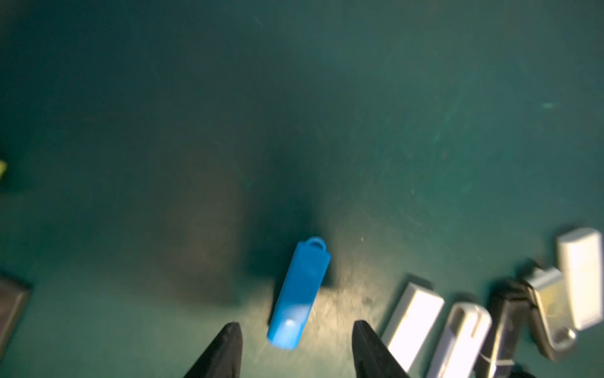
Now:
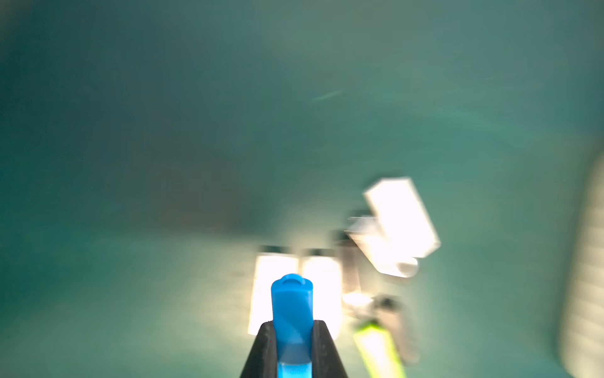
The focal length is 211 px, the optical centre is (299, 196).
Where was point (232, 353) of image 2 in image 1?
out of view
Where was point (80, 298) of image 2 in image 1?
[167, 291]
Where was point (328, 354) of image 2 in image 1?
on the gripper
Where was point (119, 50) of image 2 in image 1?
out of view
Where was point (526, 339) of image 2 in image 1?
out of view
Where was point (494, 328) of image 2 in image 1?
out of view
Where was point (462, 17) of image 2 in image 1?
out of view
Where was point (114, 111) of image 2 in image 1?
[281, 60]
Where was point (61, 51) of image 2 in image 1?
out of view
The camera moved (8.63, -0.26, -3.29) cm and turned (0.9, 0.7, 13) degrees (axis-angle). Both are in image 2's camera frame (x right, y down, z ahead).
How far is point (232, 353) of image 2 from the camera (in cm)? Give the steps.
Same point in image 1: out of view, so can't triangulate
Depth ≈ 15.6 cm
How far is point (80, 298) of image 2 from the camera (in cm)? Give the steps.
Same point in image 1: (167, 291)
Lens distortion: small, but non-square pixels can throw off triangulation
Depth ≈ 13.5 cm
